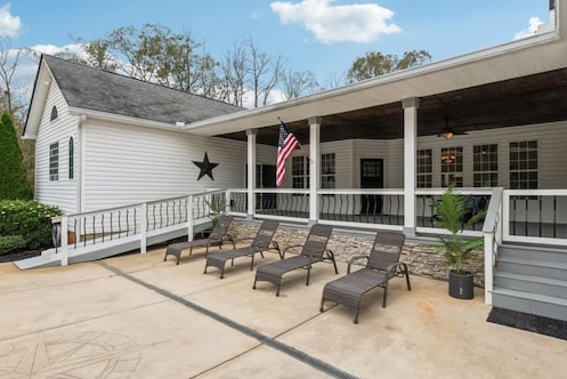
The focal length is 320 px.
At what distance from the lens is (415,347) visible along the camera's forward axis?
3.22m

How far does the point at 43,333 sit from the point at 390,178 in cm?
968

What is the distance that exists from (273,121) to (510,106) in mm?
5565

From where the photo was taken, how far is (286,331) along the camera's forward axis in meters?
3.74

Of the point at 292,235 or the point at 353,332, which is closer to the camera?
the point at 353,332

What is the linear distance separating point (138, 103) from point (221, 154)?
309 cm

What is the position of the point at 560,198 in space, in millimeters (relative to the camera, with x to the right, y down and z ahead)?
(7009, 211, 7333)

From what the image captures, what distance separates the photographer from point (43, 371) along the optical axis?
311 centimetres

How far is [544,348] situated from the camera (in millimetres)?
3058

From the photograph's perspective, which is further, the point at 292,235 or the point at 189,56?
the point at 189,56

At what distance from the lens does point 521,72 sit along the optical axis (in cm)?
454

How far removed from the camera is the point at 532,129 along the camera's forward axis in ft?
25.7

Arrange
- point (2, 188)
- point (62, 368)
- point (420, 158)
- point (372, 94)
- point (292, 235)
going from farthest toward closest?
point (2, 188) → point (420, 158) → point (292, 235) → point (372, 94) → point (62, 368)

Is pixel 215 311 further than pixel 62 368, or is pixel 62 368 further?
pixel 215 311

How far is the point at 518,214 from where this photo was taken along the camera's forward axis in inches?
312

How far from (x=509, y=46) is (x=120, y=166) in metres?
9.70

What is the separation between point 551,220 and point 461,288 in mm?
5042

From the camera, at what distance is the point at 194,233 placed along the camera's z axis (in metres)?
9.69

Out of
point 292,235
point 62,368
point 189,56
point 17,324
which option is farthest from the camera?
point 189,56

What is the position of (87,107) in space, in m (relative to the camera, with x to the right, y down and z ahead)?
(-5.22, -2.19, 9.05)

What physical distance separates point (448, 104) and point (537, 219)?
4.17m

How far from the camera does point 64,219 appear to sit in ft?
24.1

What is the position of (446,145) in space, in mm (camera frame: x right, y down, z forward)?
(5053, -1359, 9317)
